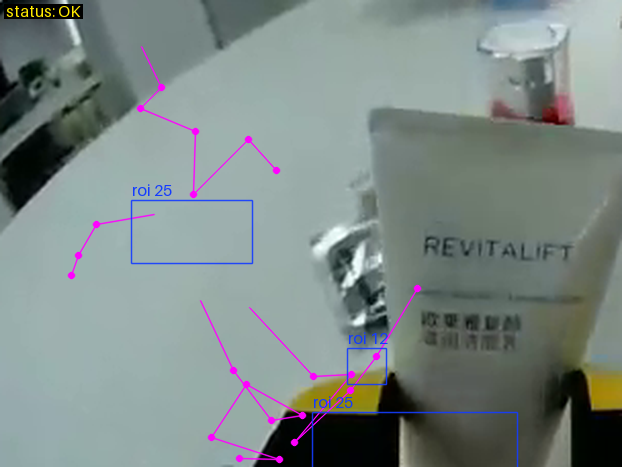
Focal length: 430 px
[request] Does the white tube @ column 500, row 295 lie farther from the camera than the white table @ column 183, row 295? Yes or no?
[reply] No.
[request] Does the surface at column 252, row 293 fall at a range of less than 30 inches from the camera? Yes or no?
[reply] Yes.
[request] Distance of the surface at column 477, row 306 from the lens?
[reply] About 3.4 inches.
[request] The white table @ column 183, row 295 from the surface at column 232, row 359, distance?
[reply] About 3.9 inches.
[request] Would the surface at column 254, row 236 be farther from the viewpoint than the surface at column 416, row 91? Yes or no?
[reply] No.
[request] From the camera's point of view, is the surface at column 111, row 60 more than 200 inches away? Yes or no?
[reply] No.
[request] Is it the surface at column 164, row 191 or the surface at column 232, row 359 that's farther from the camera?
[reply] The surface at column 164, row 191.
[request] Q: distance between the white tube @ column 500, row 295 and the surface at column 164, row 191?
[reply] About 21.0 inches.
